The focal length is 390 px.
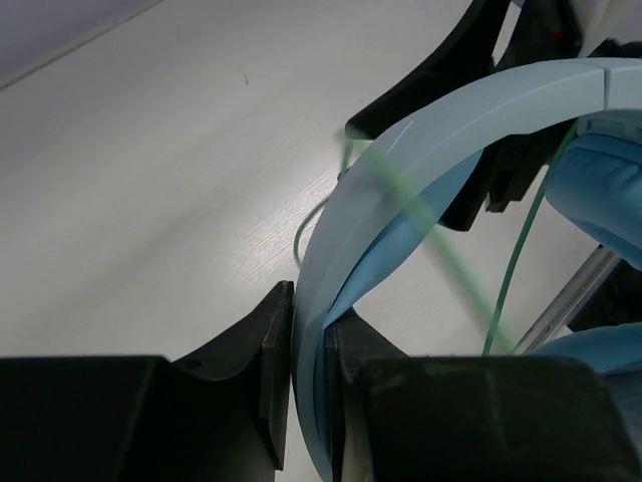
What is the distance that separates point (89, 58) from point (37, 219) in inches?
9.62

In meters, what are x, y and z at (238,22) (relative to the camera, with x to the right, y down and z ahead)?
(-0.130, -0.340, 0.591)

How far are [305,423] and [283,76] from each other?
1.784 ft

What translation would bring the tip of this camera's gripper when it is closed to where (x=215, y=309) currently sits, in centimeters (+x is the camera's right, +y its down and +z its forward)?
(-12.1, 5.8, 30.9)

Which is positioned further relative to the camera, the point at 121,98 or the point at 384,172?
the point at 121,98

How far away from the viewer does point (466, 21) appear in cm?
20.3

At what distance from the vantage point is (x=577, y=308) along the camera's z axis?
1.648 feet

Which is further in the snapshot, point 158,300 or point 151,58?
point 151,58

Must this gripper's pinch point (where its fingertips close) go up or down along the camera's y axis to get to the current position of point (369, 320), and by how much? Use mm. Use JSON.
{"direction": "down", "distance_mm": 73}

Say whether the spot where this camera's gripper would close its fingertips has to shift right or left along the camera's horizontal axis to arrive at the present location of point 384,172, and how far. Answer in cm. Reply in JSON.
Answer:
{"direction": "right", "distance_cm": 2.1}

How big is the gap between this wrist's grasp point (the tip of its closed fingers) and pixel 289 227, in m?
0.354

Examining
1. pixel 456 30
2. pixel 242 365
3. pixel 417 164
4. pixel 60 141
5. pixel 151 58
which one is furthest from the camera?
pixel 151 58

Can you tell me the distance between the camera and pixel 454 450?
0.097 ft

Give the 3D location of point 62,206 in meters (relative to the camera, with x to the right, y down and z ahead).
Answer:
(-0.321, -0.050, 0.478)

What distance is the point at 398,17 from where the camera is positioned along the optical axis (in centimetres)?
62.4

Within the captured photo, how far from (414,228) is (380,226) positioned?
14 mm

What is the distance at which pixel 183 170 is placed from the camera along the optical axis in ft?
1.667

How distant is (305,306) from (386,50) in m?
0.596

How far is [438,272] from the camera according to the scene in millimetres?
501

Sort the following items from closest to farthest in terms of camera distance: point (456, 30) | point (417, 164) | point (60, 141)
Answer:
point (417, 164) → point (456, 30) → point (60, 141)

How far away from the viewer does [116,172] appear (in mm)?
499

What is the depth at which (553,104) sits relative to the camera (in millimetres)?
91

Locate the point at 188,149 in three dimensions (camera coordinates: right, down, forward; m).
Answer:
(-0.180, -0.129, 0.518)

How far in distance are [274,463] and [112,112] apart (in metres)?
0.561

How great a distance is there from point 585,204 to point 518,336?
0.410 m

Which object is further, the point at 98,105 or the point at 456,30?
the point at 98,105

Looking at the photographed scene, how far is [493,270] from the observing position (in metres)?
0.510
